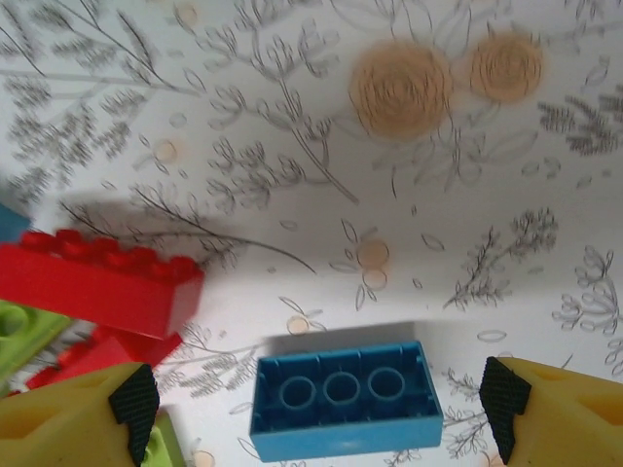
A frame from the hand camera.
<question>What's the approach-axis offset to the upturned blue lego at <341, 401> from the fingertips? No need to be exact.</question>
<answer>In the pointing direction, the distance still to close between the jaws and the upturned blue lego at <341, 401> is 3 centimetres.</answer>
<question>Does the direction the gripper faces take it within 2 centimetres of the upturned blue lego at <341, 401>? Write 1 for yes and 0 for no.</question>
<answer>0</answer>
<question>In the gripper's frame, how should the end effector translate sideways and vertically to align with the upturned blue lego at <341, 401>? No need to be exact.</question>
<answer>In the gripper's frame, pointing the fingers straight at the upturned blue lego at <341, 401> calls for a shift of 1 centimetre right and 4 centimetres down.</answer>
